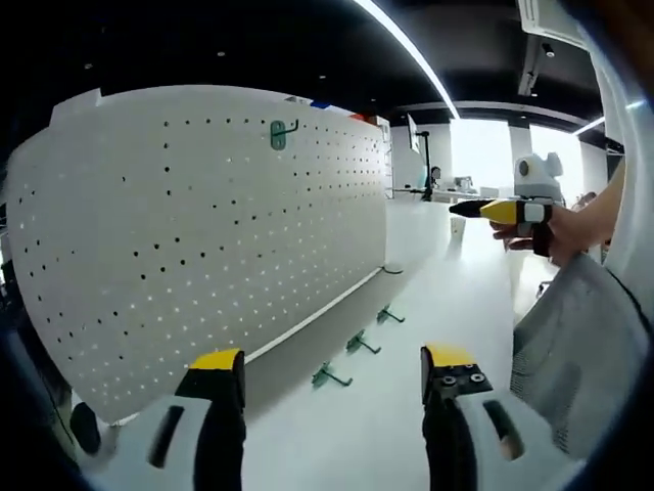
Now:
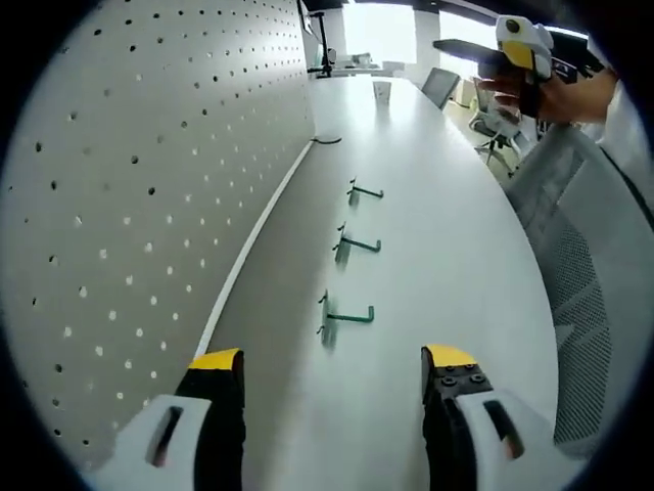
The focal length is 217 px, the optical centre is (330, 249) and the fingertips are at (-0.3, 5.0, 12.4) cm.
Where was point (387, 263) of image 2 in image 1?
[378, 361]
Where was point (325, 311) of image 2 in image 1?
[322, 368]
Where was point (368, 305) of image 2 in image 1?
[350, 377]
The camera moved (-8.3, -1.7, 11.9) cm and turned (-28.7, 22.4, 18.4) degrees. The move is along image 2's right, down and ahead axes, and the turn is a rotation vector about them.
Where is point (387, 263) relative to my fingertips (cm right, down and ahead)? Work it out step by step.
Match in image 1: (378, 361)
Lens distortion: too large to triangulate
Depth ≈ 20.3 cm
Right of the camera ≈ 5.5 cm
Down from the camera ≈ 1.3 cm
Offset = (right, down, depth) - fingertips = (5.5, 1.3, 20.3) - (-0.3, 5.0, 12.4) = (5.8, -3.7, 7.9) cm
Would the fingertips close on that exact spot? no
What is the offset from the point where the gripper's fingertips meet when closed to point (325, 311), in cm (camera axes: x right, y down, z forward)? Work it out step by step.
Match in image 1: (322, 368)
Lens distortion: too large to triangulate
Depth ≈ 16.4 cm
Right of the camera = (x - centre x) × depth / focal length = (325 - 330) × 16.4 / 217 = -0.4 cm
Down from the camera = (y - centre y) × depth / focal length = (311 - 249) × 16.4 / 217 = 4.7 cm
Offset = (right, down, depth) - fingertips = (-0.4, 4.7, 16.4) - (-0.3, 5.0, 12.4) = (-0.1, -0.3, 4.0) cm
Would the fingertips close on that exact spot? no
